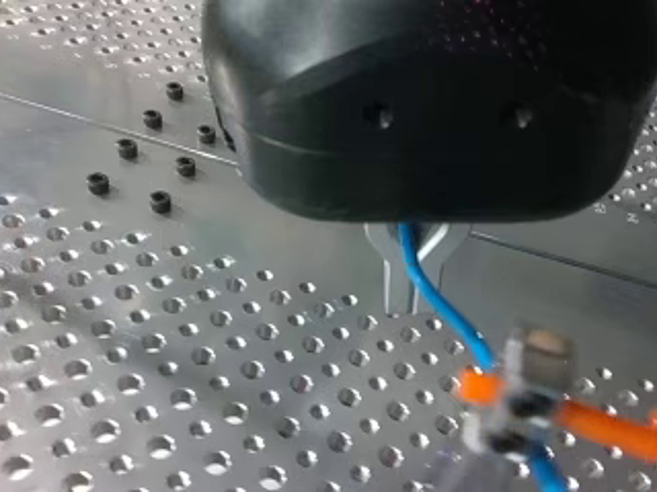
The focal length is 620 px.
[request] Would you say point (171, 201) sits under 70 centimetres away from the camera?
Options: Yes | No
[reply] Yes
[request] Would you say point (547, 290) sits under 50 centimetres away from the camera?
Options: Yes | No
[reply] Yes
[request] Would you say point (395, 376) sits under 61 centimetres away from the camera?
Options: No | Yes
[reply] Yes
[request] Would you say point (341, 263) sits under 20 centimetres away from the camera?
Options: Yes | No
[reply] No
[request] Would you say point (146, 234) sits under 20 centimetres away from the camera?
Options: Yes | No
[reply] No
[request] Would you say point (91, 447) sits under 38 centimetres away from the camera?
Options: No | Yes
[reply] Yes
